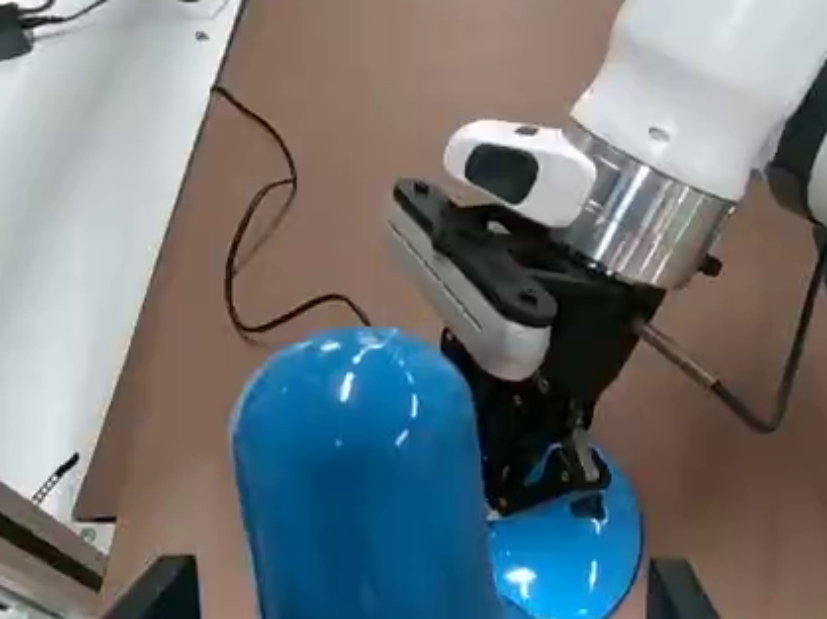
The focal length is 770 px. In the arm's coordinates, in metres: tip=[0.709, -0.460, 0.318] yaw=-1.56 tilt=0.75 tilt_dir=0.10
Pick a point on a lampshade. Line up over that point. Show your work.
Lampshade: at (424, 618)
Going straight down, the gripper lands at: (427, 570)
Gap right in the picture: about 0.003 m
Gap up in the picture: about -0.015 m
Picture right, in the arm's axes = (cos(yaw), sin(yaw)) = (cos(-1.56), sin(-1.56)) = (0.011, -1.000)
Picture up, in the arm's axes = (-sin(yaw), cos(yaw)) = (1.000, 0.011)
Move = gap right * picture right + gap up * picture up = 0.003 * (0.011, -1.000) + (-0.015) * (1.000, 0.011) = (-0.015, -0.003) m
New position = tip + move = (0.709, -0.460) + (-0.015, -0.003) = (0.694, -0.463) m
Length of the move = sqrt((-0.015)^2 + (-0.003)^2) = 0.015 m
Lined up before moving (within 0.02 m)? 0.015 < 0.02, so yes
